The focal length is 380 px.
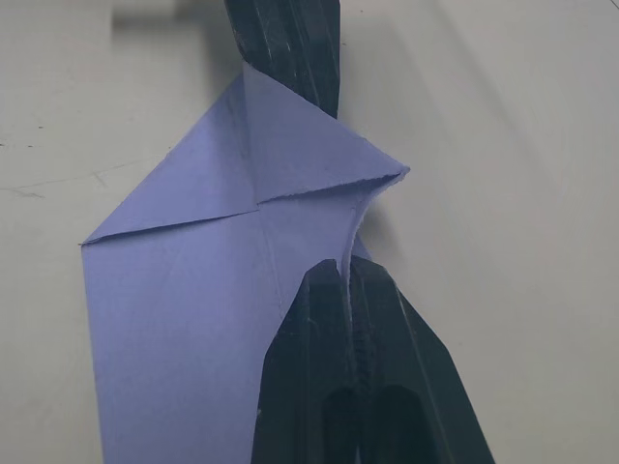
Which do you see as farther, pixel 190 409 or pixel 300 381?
pixel 190 409

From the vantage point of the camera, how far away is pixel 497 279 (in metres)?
0.118

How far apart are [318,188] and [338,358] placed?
5.6 cm

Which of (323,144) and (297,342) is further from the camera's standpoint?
(323,144)

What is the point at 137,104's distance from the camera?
4.91 inches

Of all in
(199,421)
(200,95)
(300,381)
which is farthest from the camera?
(200,95)

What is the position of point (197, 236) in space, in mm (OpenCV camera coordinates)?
(-32, 2, 108)

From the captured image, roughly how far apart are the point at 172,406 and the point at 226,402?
0.013m

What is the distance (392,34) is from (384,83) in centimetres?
3.4

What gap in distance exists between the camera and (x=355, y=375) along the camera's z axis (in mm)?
62

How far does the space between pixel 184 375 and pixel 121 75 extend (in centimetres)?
10.1

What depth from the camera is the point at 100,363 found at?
0.296 feet

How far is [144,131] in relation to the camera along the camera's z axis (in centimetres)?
12.1

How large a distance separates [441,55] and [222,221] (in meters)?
0.124

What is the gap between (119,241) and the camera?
10.3 centimetres

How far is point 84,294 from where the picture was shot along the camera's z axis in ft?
0.316

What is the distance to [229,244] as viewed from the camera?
0.359 feet

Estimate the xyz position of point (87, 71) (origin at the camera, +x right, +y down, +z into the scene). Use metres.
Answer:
(-0.075, -0.054, 0.127)

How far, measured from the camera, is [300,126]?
10.9 cm

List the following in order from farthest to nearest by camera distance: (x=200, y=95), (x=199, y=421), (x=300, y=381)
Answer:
(x=200, y=95), (x=199, y=421), (x=300, y=381)

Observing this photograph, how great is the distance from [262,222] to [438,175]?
0.064m

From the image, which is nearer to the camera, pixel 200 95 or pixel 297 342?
pixel 297 342

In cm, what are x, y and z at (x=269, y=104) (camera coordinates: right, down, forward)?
(-1.2, -3.7, 11.1)
